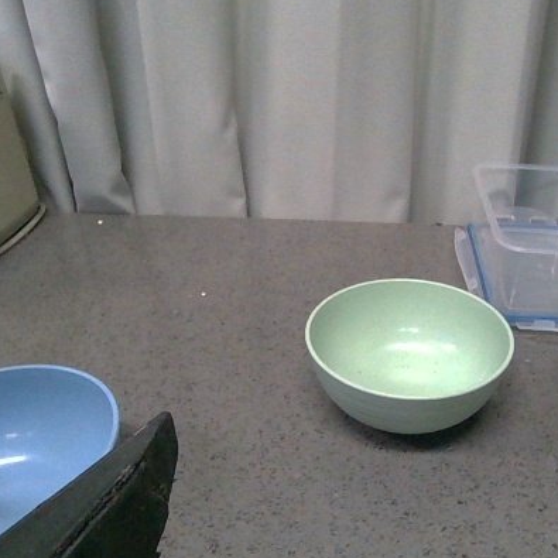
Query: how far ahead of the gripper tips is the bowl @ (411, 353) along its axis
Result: 10.7 in
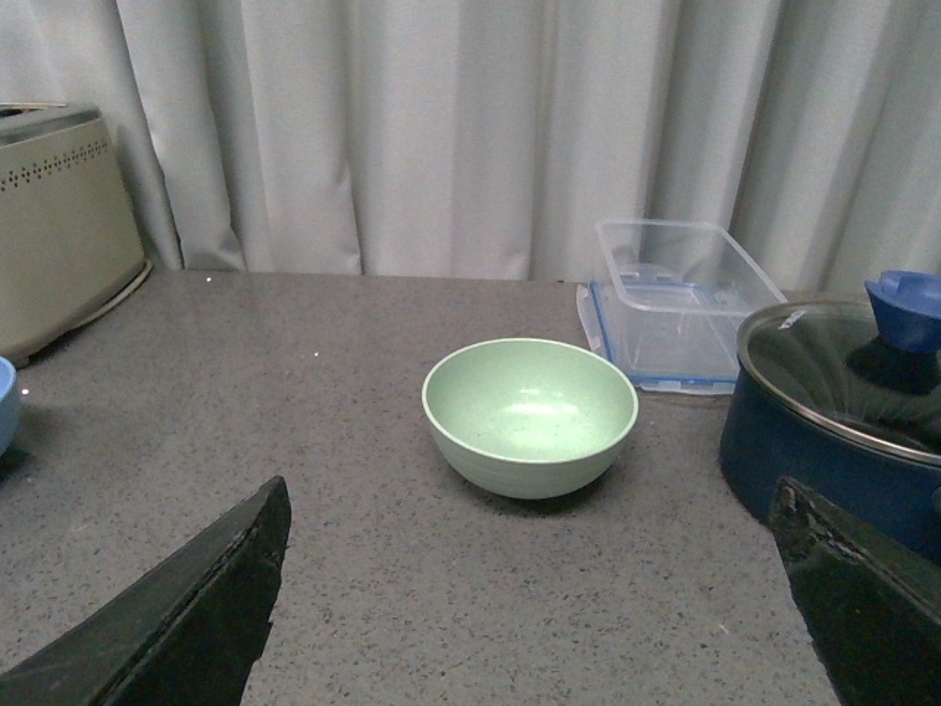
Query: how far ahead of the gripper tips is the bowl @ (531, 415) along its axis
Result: 10.8 in
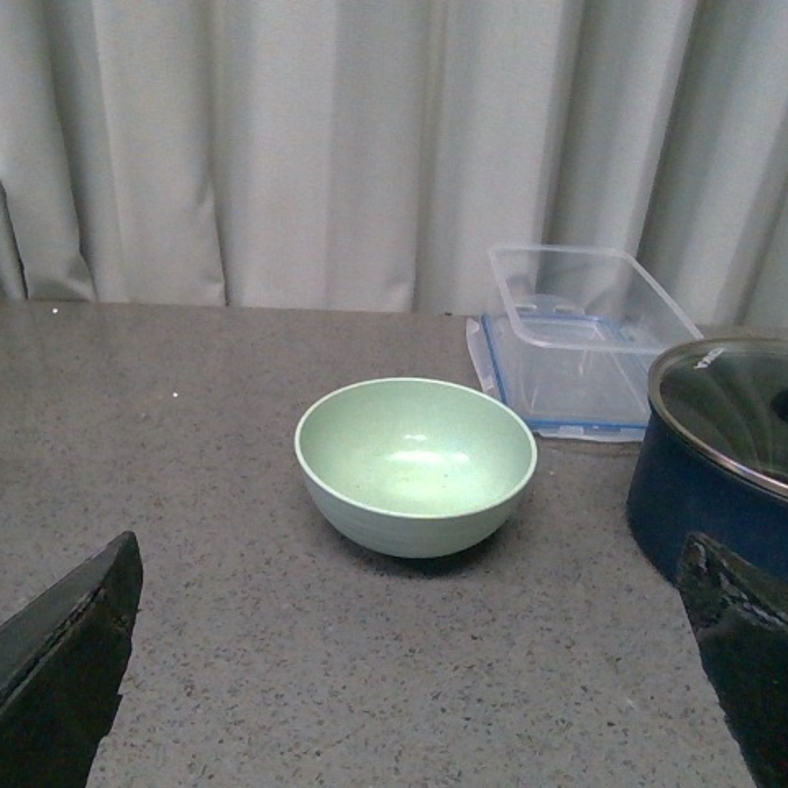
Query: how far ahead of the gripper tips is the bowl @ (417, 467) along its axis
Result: 10.6 in
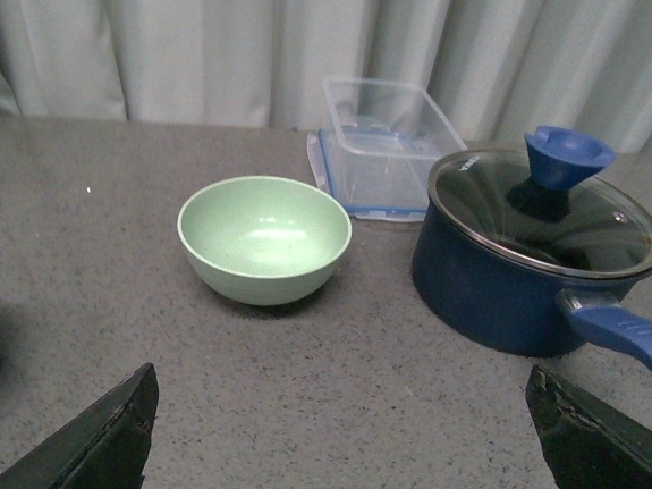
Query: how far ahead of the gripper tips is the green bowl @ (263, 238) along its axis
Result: 11.7 in
